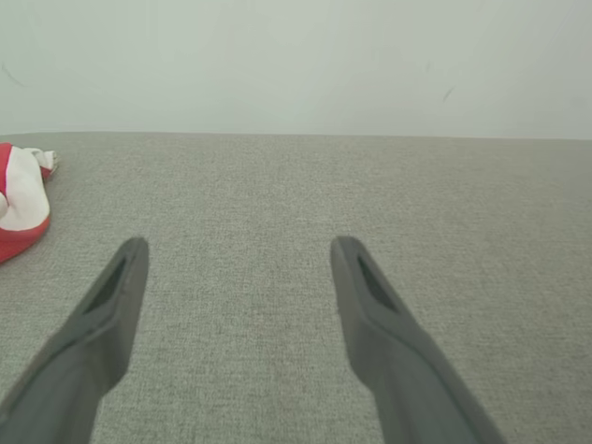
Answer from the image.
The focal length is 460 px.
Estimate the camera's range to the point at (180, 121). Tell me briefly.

Estimated at 620 mm.

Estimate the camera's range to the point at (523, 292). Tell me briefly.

Its depth is about 263 mm.

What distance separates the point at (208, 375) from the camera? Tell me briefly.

I'd estimate 205 mm.

